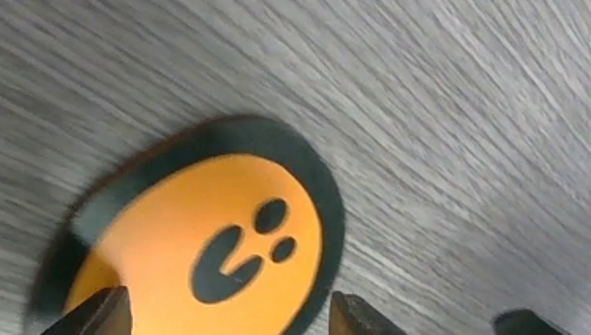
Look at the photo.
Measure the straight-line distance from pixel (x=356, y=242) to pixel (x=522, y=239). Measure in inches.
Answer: Just about 3.0 in.
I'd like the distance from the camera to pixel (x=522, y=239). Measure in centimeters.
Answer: About 23.3 cm from the camera.
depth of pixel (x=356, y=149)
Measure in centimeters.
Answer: The depth is 17.0 cm.
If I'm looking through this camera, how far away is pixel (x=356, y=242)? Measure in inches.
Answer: About 7.3 in.
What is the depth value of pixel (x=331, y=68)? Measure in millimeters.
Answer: It's 154 mm away.
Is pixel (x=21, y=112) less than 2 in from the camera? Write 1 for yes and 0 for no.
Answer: 0
